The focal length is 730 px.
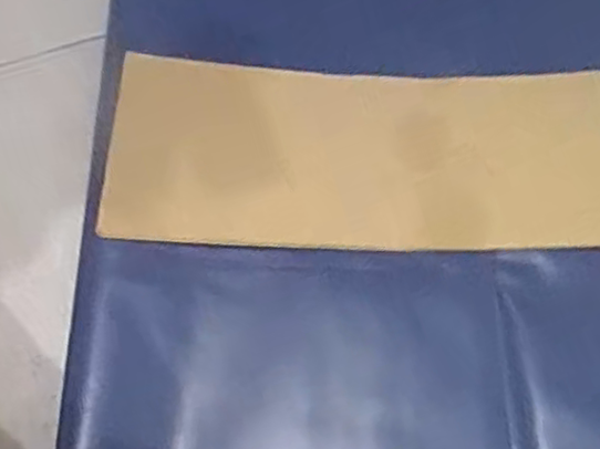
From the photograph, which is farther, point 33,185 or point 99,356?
point 33,185

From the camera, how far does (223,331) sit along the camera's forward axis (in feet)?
1.54

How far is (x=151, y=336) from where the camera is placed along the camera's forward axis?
46.8cm

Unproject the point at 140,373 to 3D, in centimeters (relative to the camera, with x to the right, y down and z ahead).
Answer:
(-9.7, 9.1, 46.0)

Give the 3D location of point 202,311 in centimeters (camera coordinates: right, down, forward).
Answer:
(-6.1, 5.5, 47.4)

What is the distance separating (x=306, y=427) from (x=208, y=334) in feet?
0.28

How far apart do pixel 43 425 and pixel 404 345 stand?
0.734 ft

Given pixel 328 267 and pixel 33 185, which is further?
pixel 33 185

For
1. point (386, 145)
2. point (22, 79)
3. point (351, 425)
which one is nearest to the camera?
point (351, 425)

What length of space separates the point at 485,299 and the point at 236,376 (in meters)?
0.16

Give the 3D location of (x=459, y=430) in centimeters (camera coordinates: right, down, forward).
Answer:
(9.6, 12.4, 43.0)

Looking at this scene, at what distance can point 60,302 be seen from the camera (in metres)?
0.48

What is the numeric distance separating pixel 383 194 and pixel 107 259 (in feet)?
0.59

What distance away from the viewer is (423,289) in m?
0.46

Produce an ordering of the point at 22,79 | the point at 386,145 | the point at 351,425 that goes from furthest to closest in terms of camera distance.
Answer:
1. the point at 22,79
2. the point at 386,145
3. the point at 351,425

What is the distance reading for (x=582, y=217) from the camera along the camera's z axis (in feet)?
1.51

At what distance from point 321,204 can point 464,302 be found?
0.376ft

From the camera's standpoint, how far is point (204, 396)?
1.501 ft

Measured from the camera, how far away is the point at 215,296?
476mm

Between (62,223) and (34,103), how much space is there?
0.10 meters

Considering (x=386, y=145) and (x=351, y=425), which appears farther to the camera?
(x=386, y=145)

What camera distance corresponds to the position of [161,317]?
47.1cm

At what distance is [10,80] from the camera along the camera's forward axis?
556 mm
